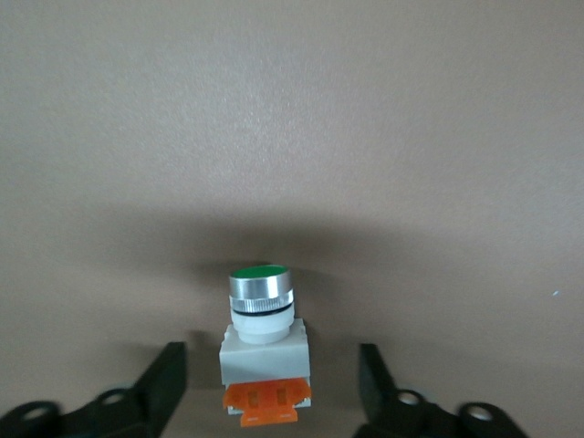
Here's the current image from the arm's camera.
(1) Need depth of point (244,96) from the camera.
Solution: Roughly 15.4 cm from the viewpoint.
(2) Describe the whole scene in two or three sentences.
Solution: A plain, smooth beige-grey surface fills most of the view, with soft shadows on it. Near the bottom, a push button with a green top, a silver ring and a white and orange body stands upright. Two black gripper fingers reach in from the lower left and lower right, one on each side of it.
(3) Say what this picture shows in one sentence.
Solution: A push button with a green top, a silver ring, a white body and an orange part stands on a plain beige-grey surface between two black gripper fingers.
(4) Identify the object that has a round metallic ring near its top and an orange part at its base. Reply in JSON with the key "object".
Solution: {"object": "push button"}
